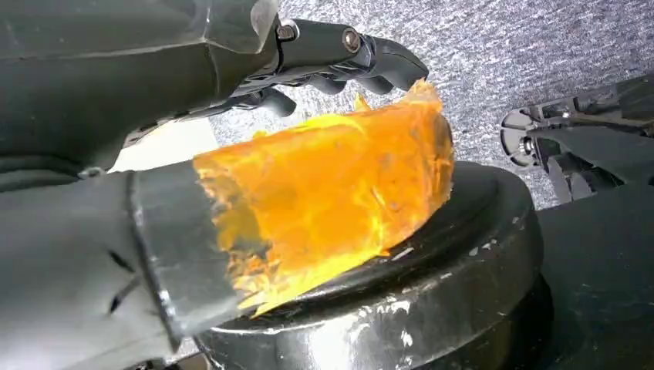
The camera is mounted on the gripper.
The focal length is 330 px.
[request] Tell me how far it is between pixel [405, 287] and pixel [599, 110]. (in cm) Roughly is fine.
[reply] My estimate is 51 centimetres.
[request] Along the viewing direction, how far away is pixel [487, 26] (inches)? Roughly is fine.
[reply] Roughly 19 inches from the viewpoint.
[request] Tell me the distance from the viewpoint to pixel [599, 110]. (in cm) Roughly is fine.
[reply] About 42 centimetres from the camera.
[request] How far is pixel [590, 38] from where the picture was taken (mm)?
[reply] 422 millimetres from the camera.
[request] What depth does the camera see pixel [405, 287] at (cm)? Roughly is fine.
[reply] Somewhere near 6 centimetres.
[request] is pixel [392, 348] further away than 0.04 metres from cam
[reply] Yes.
